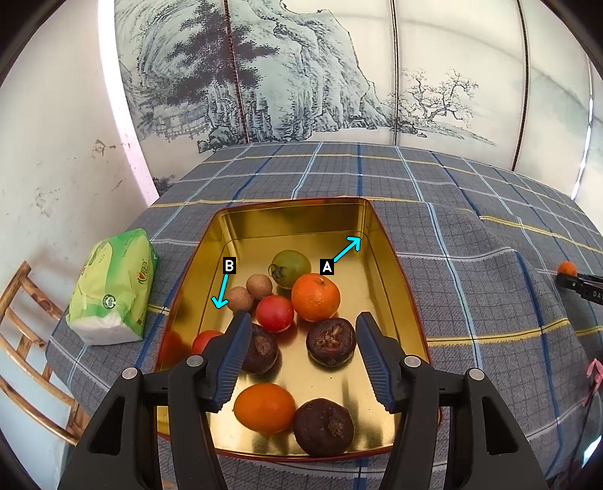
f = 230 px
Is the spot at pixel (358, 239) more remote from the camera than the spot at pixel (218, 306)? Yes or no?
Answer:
yes
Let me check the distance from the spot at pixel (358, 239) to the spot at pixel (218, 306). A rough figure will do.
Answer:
175 millimetres
